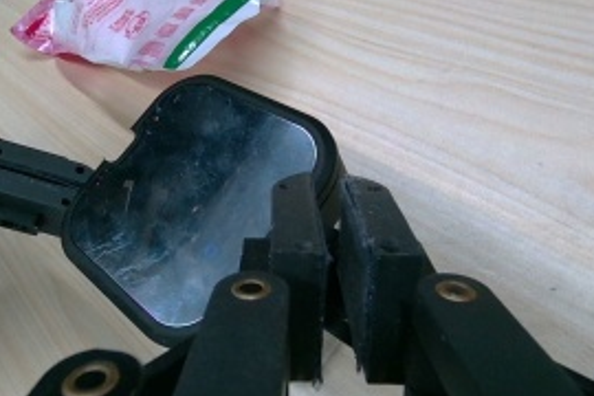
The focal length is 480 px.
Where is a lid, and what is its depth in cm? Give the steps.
Position in the image: (194, 218)
Edge pixels: (110, 296), (295, 111)
Span in the image = √((295 − 110)² + (296 − 111)²) = 262 px
Actual span ≈ 6.8 cm
Depth = focal length × actual span ÷ span in the image = 480 × 6.8 ÷ 262 = 12.5 cm
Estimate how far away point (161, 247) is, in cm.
12.3
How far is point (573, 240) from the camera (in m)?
0.178
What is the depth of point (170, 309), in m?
0.108
